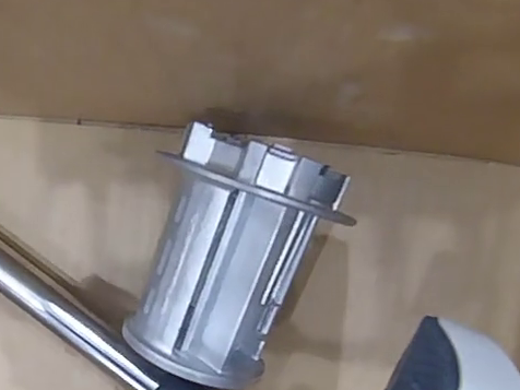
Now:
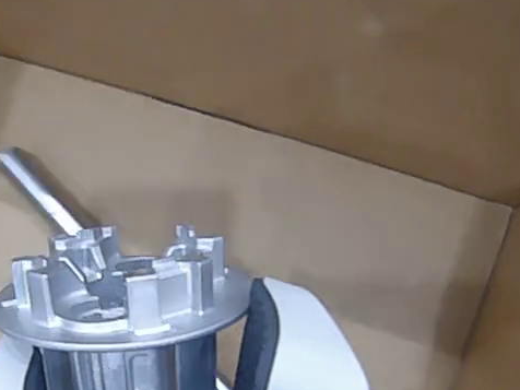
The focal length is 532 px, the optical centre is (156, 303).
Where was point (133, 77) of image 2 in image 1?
[41, 106]
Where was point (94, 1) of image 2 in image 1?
out of view
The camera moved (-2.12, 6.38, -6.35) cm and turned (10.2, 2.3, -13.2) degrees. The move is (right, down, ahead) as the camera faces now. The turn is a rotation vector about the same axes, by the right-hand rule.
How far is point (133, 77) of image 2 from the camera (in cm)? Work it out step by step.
In image 1: (41, 106)
Lens distortion: too large to triangulate
Estimated depth ≈ 23.9 cm
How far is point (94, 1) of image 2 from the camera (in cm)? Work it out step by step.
In image 1: out of view, so can't triangulate
Estimated depth ≈ 18.8 cm
